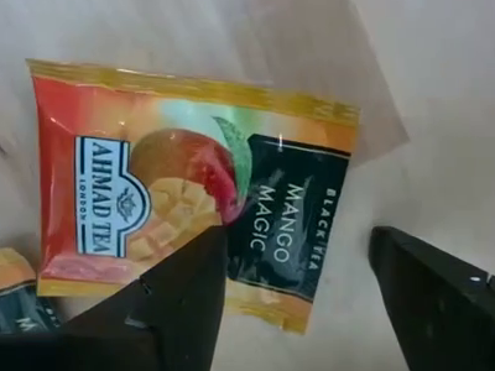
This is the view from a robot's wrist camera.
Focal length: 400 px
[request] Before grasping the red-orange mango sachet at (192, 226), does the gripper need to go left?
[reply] Yes
